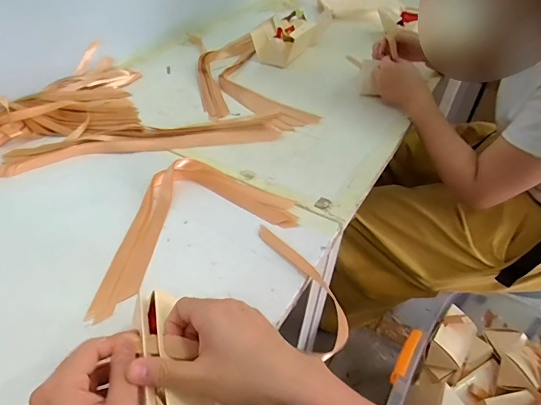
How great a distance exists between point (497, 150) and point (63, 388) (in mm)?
712

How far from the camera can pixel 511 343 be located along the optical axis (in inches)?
32.21

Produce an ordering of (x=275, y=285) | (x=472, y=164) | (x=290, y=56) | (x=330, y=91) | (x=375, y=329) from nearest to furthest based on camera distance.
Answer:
(x=275, y=285)
(x=472, y=164)
(x=330, y=91)
(x=290, y=56)
(x=375, y=329)

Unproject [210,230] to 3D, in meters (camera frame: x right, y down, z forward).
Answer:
(-0.089, 0.041, 0.561)

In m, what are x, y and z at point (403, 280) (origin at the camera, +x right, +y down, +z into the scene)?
(0.314, 0.185, 0.943)

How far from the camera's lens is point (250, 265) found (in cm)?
52.3

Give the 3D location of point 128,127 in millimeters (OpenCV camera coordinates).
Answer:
(-279, -147, 739)

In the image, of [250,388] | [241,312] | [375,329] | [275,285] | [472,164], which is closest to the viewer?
[250,388]

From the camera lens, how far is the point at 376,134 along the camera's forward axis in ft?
2.427

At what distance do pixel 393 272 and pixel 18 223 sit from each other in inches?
31.00

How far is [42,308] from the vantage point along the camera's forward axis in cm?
51.1

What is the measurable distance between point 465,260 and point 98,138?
2.522 feet

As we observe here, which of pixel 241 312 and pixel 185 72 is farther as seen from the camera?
pixel 185 72

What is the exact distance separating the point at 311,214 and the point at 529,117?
38.7 cm

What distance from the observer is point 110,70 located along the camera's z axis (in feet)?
2.865

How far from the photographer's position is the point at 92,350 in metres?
0.328

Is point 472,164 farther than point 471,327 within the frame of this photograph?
No

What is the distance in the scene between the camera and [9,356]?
45.3cm

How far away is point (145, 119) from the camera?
76.9 centimetres

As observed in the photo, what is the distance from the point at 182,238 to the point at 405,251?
1.784ft

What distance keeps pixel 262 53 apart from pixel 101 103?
0.411m

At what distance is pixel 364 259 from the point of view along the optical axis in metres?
0.975

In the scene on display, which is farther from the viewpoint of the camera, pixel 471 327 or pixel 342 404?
pixel 471 327
